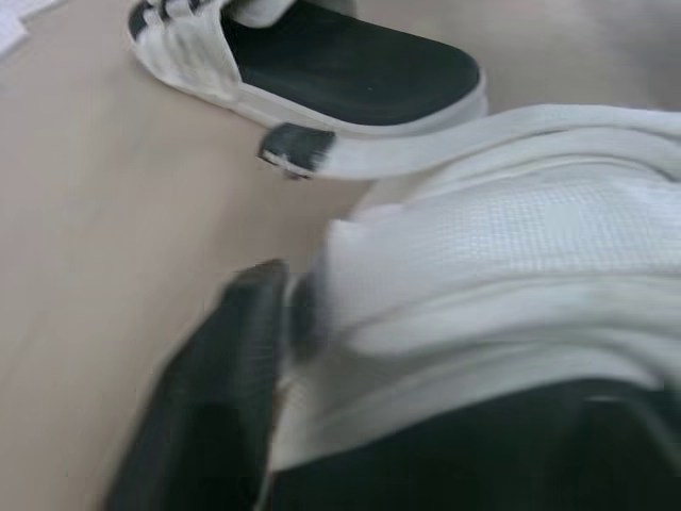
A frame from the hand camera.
**Question:** distance camera point (450, 199)
Reply in plain English.
**Answer:** The camera is 76 millimeters from point (450, 199).

**Question:** Can you estimate how far point (180, 30) is from point (595, 250)? Reply in plain English.
**Answer:** Looks like 229 millimeters.

**Question:** how much further is point (180, 30) than point (493, 350) from the cam
Reply in plain English.
**Answer:** 152 millimeters behind.

